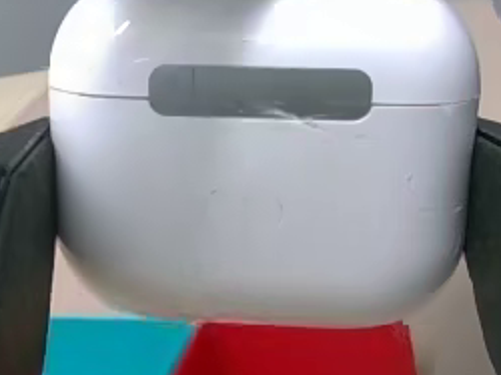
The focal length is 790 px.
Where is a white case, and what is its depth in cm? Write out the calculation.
Pixel: (265, 131)
Edges: (57, 147), (471, 147)
Size in pixels = 471 - 57 = 414 px
Physical size ≈ 4.8 cm
Distance from the camera = focal length × physical size / size in pixels = 790 × 4.8 / 414 = 9.2 cm
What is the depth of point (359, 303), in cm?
9.2
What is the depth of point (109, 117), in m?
0.091
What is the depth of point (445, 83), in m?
0.086
